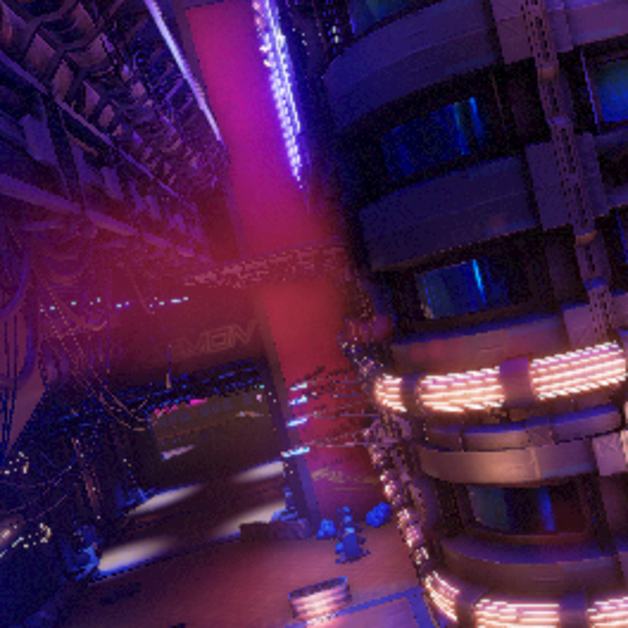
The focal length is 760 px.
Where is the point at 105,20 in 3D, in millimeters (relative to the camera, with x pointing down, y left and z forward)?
(-5405, 3715, 14837)

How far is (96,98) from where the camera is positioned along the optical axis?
66.1 ft

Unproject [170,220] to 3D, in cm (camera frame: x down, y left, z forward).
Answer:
(-306, 453, 2589)

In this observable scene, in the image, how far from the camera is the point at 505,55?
1334 centimetres

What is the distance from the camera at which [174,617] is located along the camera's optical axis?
32.1 m

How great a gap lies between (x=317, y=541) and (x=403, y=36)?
27.6m

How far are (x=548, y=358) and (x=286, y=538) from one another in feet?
90.0

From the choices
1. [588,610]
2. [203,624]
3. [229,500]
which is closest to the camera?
[588,610]

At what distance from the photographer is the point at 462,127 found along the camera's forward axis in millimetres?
14577

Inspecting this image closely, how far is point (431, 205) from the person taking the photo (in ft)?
47.4

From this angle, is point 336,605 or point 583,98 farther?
point 336,605

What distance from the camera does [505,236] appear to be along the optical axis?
45.5 feet

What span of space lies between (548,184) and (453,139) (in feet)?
7.45

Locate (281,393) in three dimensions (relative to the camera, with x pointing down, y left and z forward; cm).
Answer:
(390, 132, 3728)

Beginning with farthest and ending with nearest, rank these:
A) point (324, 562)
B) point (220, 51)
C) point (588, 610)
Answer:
point (220, 51)
point (324, 562)
point (588, 610)

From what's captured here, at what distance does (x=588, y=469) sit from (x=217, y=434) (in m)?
64.9

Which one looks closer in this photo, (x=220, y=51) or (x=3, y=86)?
(x=3, y=86)

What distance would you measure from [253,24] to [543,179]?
88.7 ft

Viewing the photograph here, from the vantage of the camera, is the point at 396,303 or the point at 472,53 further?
the point at 396,303

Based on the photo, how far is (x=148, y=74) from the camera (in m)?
19.5

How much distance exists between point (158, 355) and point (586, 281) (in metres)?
28.8

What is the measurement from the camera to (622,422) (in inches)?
538

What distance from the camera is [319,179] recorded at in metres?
25.4
